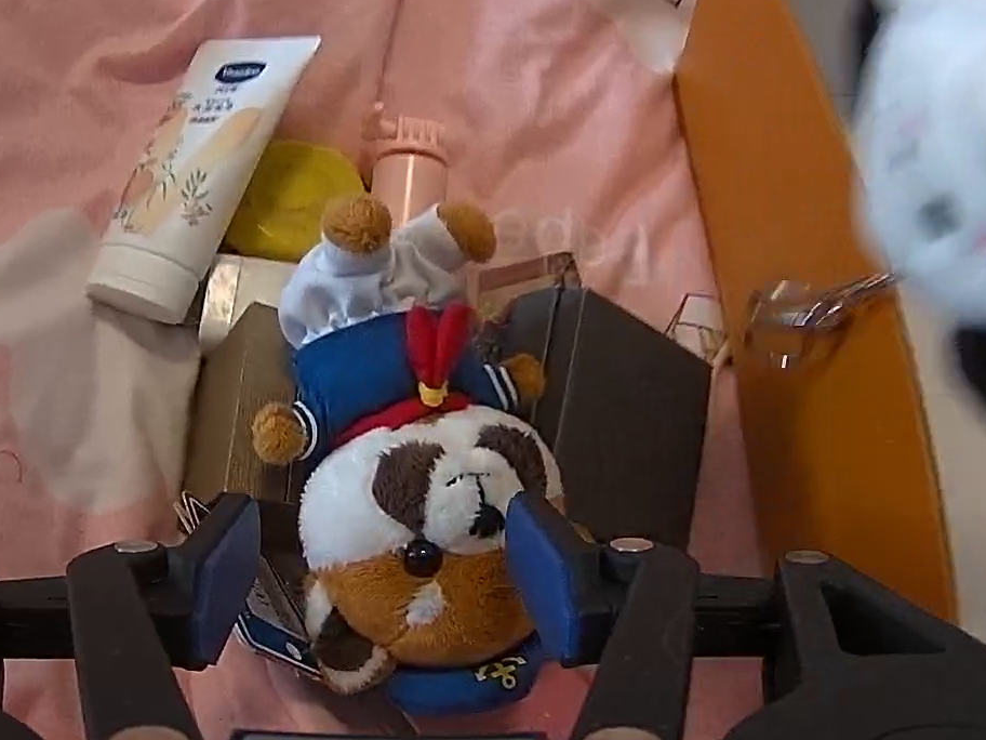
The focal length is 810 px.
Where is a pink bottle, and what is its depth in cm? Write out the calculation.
Position in the image: (411, 171)
Edges: (373, 165), (447, 160)
Size in the image = √((447 - 373)² + (165 - 160)²) = 74 px
Actual size ≈ 2.8 cm
Distance from the camera = focal length · actual size / size in the image = 810 · 2.8 / 74 = 30.6 cm
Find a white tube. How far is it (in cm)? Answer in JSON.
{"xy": [176, 205], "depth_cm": 26.1}
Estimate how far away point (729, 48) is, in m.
0.283
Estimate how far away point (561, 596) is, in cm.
10.6
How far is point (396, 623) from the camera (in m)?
0.176
